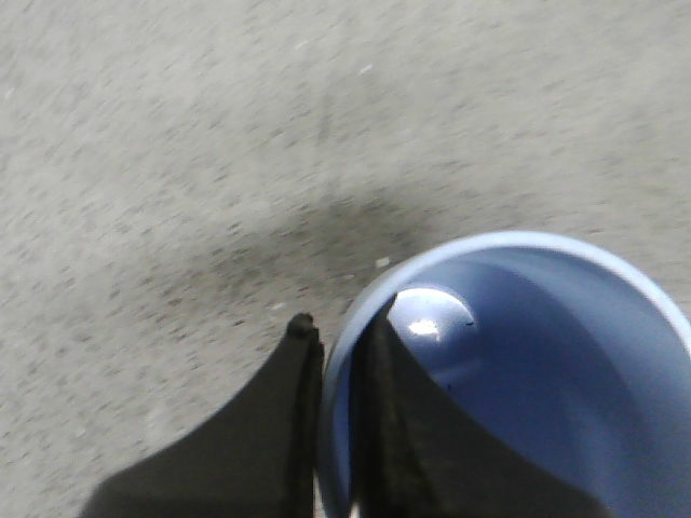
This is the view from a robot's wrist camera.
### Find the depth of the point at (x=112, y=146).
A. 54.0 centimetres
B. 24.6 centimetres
B.

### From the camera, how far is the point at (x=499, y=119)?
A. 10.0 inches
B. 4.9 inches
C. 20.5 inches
A.

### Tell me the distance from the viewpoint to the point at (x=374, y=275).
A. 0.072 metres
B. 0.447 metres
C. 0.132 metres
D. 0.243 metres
D.

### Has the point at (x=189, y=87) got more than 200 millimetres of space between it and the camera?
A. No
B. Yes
B.

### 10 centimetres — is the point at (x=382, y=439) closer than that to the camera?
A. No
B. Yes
B.

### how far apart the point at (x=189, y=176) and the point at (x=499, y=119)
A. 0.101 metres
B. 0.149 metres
B.

